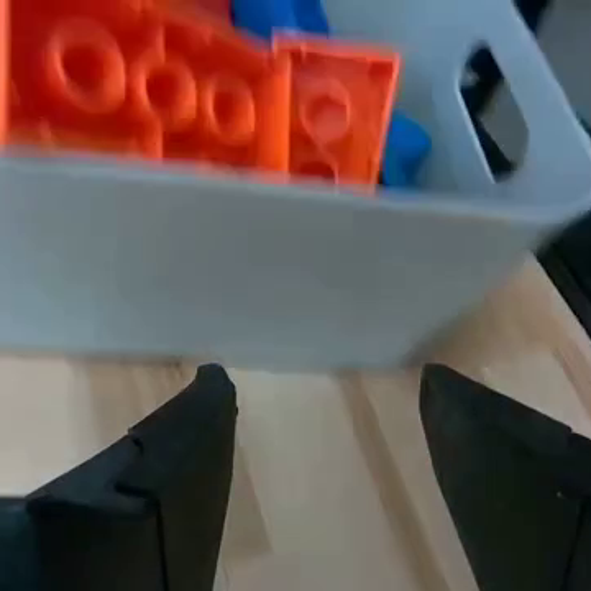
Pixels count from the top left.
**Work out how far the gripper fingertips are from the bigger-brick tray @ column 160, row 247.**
Approximately 46 mm.

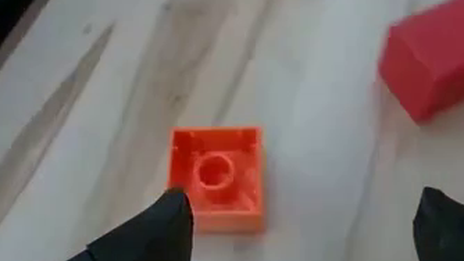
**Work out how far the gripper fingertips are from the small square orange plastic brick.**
Approximately 54 mm.

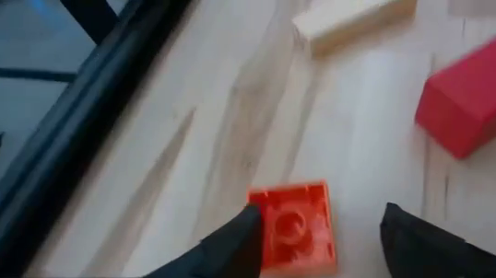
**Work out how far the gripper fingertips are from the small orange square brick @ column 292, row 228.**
Approximately 11 mm.

